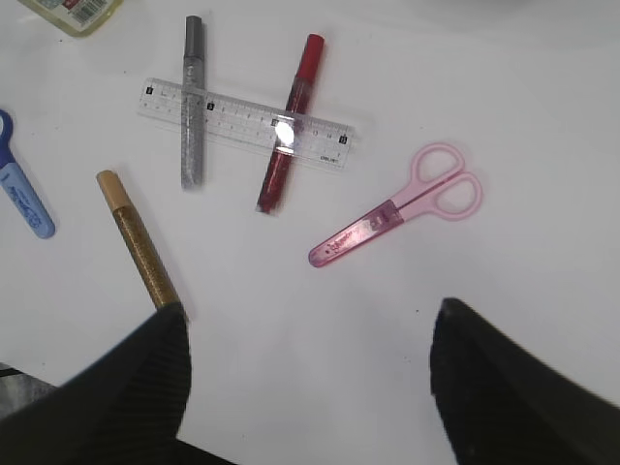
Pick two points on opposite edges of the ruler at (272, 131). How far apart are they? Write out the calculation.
True size ≈ 16.2 cm
Edge pixels: (139, 98), (349, 150)
Size in pixels = √((349 - 139)² + (150 - 98)²) = 216 px
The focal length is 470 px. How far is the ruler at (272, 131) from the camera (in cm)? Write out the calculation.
Depth = focal length × true size / size in pixels = 470 × 16.2 / 216 = 35.2 cm
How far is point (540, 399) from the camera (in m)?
0.07
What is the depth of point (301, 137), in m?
0.33
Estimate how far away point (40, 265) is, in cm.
37.4
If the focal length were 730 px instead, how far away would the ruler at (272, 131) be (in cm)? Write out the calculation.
Depth = focal length × true size / size in pixels = 730 × 16.2 / 216 = 54.8 cm
